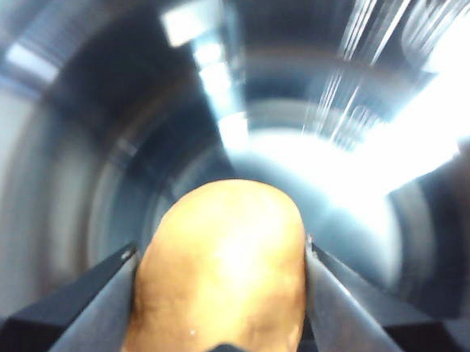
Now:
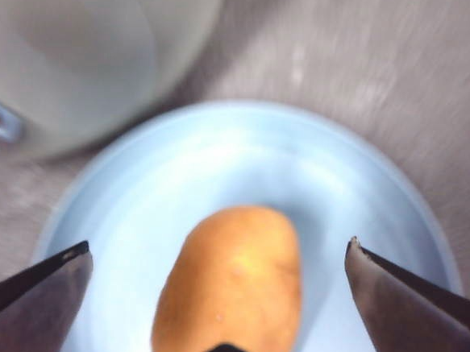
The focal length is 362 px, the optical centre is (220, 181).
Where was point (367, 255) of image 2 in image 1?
on the gripper
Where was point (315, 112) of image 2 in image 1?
out of view
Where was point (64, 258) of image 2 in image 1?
on the gripper
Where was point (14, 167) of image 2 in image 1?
out of view
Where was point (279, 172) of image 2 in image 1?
out of view
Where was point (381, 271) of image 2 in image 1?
on the gripper
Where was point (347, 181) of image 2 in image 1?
out of view
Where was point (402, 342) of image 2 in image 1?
on the gripper
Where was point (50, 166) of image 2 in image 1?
out of view
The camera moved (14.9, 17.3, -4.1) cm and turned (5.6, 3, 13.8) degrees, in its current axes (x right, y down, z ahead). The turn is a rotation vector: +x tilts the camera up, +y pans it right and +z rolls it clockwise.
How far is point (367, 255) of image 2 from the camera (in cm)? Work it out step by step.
In image 1: it moves with the camera, so can't triangulate
Estimated depth ≈ 10.1 cm
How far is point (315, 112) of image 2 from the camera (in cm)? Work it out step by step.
In image 1: out of view, so can't triangulate
Estimated depth ≈ 21.9 cm
